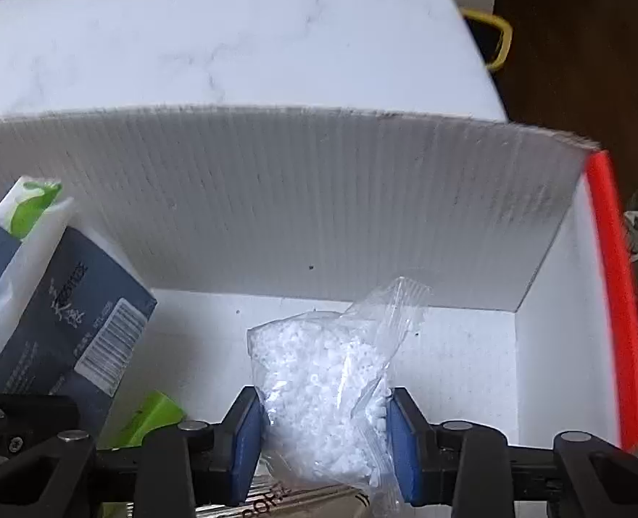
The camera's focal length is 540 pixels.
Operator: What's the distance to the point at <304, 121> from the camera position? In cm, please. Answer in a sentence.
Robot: Its depth is about 16.2 cm.
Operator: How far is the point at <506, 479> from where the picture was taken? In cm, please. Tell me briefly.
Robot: Around 7.5 cm.
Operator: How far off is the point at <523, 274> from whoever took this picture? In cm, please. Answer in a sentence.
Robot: The point at <523, 274> sits about 20.8 cm away.
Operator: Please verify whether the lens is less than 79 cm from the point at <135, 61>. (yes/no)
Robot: Yes
